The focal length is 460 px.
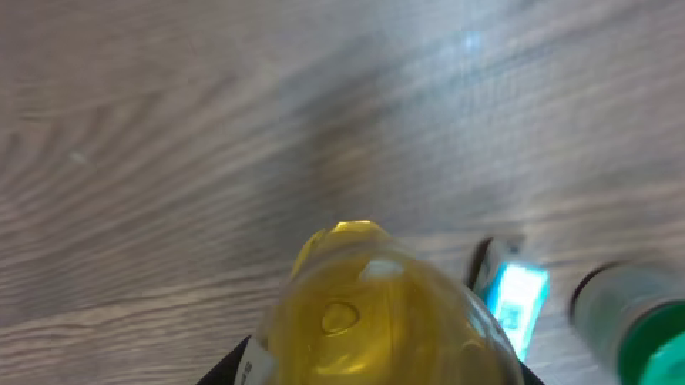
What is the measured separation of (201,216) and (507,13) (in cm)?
21.9

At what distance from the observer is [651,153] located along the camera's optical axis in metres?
0.261

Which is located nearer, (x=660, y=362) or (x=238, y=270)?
(x=660, y=362)

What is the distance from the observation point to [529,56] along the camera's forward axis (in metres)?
0.259

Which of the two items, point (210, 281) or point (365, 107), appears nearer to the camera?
point (365, 107)

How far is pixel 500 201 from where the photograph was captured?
276 millimetres

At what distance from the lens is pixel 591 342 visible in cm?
25.4

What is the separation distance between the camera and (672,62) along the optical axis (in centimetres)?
25.1

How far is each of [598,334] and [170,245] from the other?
0.261m

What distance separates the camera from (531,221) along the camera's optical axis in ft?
0.907

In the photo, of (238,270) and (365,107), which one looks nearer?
(365,107)

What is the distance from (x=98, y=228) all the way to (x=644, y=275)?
0.336 metres

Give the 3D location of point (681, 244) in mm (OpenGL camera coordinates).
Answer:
(208, -32, -269)

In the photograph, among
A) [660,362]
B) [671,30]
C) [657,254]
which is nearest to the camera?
[660,362]

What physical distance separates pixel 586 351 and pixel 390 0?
0.821 ft

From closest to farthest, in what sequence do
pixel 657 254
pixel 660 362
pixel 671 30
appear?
pixel 660 362
pixel 671 30
pixel 657 254

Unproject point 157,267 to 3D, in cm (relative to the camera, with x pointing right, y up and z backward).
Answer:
(-12.0, -4.9, -30.7)

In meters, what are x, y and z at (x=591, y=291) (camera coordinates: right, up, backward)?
(0.150, -0.060, -0.267)

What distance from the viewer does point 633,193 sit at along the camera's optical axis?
267 millimetres

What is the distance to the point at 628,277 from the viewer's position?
25.7cm

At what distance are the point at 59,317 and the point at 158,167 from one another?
129mm

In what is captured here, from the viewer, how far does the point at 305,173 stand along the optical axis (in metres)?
0.286

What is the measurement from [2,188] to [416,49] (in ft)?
0.904
